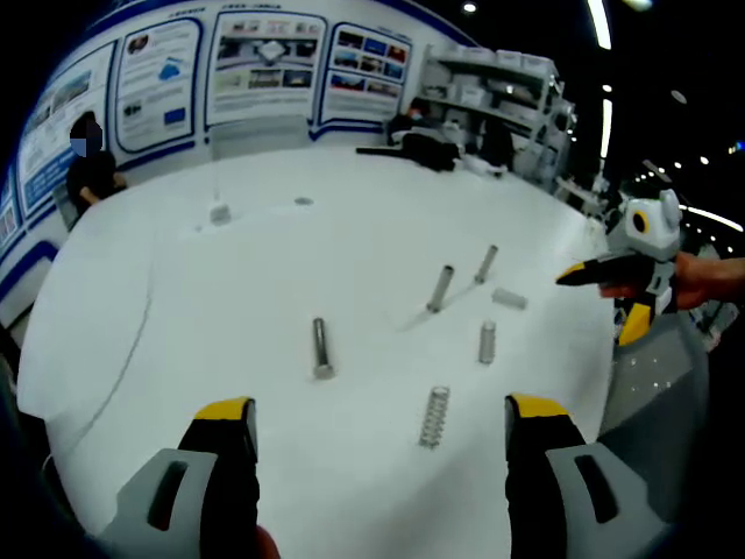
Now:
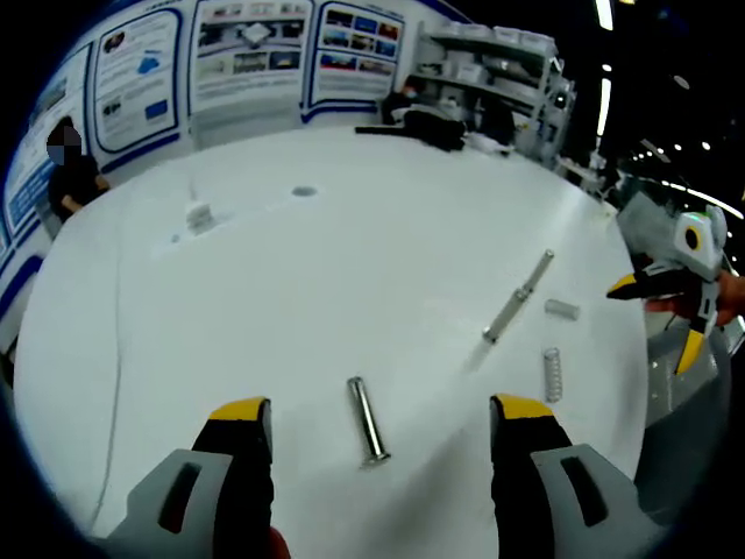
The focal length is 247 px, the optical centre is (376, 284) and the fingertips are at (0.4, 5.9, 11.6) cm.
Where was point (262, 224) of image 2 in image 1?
[268, 223]
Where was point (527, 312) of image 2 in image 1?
[474, 300]
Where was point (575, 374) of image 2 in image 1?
[520, 358]
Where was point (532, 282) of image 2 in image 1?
[482, 272]
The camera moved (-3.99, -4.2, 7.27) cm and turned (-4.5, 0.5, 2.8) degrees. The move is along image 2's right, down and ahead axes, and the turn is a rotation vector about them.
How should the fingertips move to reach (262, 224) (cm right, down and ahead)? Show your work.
In image 1: (268, 223)
Lens distortion: small
With the camera's turn undone = (268, 223) rotated by (4.5, -0.5, -2.8) degrees = (260, 207)
Parallax in y = 207 - 224 = -17 px
Pixels from centre = 207 - 284 = -77 px
Depth = (focal length * move down - pixels from centre * move ahead) / parallax = (247 * (-4.2) - (-77) * 7.27) / (-17) = (-1037.4 - (-559.79)) / (-17) = -477.61 / (-17) = 28.1 cm
Right of the camera ~ -14.3 cm
Down from the camera ~ -7.7 cm
Offset = (right, down, depth) - fingertips = (-14.3, -7.7, 28.1) - (0.4, 5.9, 11.6) = (-14.7, -13.6, 16.5) cm
Would closing now pinch that exact spot? no
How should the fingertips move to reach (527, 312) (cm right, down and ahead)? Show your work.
In image 1: (474, 300)
Lens distortion: too large to triangulate
Depth ~ 23.4 cm
Right of the camera ~ 16.6 cm
Down from the camera ~ 3.1 cm
Offset = (right, down, depth) - fingertips = (16.6, 3.1, 23.4) - (0.4, 5.9, 11.6) = (16.2, -2.8, 11.8) cm
Would closing now pinch that exact spot? no
